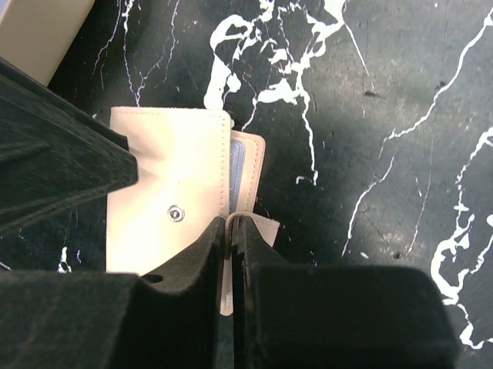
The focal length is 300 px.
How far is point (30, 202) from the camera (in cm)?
9.8
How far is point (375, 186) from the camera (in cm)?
14.2
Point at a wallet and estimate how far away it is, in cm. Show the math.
Pixel: (199, 165)
Edges: (119, 190), (256, 194)
Apparent size = √((256 − 119)² + (194 − 190)²) = 137 px
Actual size ≈ 7.3 cm
Distance = focal length × actual size / apparent size = 300 × 7.3 / 137 = 16.0 cm
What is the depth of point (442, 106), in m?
0.128
